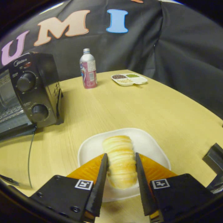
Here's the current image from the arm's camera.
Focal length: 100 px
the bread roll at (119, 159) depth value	4.6 inches
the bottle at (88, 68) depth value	14.3 inches
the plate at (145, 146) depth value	6.2 inches
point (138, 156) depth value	4.7 inches
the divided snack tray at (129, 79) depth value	17.2 inches
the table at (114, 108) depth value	11.0 inches
